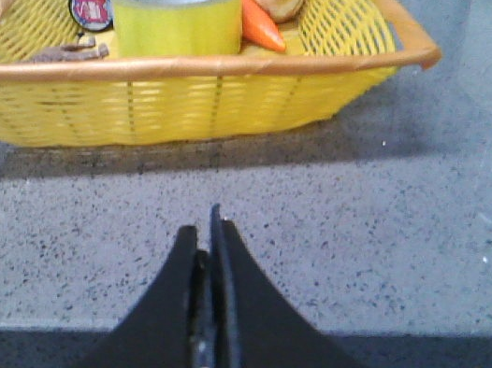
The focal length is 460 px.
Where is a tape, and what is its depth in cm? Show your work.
Position in the image: (186, 15)
Edge pixels: (115, 18), (241, 15)
Size in pixels = √((241 − 115)² + (18 − 15)²) = 126 px
Real size ≈ 10.3 cm
Depth = focal length × real size ÷ size in pixels = 460 × 10.3 ÷ 126 = 37.6 cm
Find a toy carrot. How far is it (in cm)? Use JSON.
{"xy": [259, 29], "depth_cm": 39.8}
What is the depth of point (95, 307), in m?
0.189
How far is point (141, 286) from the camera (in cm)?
19.6
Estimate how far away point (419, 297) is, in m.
0.184
